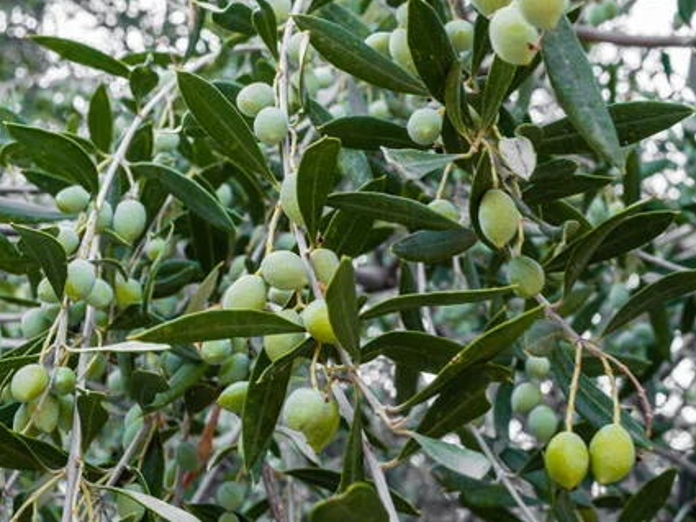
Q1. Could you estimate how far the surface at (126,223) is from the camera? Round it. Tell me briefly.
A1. It's 26 inches away.

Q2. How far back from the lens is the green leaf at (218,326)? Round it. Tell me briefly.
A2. Around 20 inches.

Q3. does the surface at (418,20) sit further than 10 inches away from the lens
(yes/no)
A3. yes

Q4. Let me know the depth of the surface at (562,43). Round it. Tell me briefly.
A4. Its depth is about 20 inches.

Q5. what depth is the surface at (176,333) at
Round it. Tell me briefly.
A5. Roughly 20 inches.

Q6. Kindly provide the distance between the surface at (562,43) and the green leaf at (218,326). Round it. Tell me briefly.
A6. Roughly 6 inches.

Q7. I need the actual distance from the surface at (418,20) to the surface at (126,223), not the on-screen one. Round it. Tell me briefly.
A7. Around 8 inches, point to point.

